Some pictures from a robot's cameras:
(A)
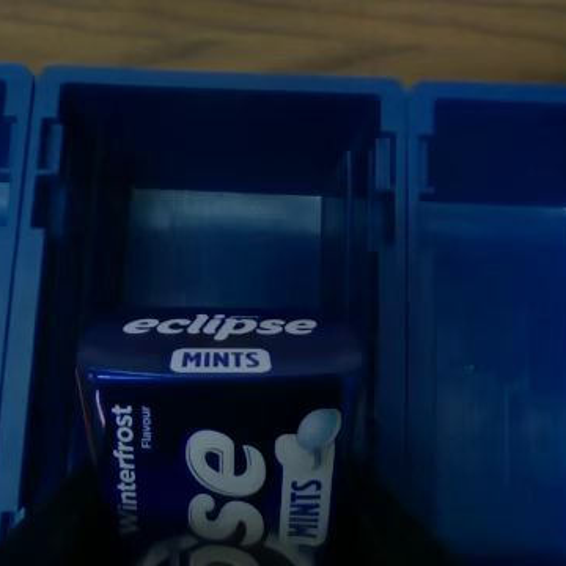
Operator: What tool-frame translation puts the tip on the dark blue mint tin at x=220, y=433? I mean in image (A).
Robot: Left 1 millimeter, up 26 millimeters, back 24 millimeters
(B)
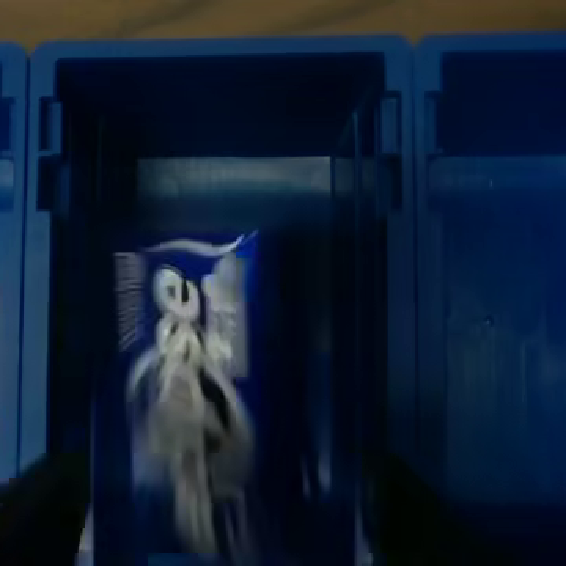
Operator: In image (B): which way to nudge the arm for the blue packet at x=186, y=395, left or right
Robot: Left
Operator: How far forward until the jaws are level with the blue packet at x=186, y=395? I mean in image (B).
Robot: About 47 millimeters
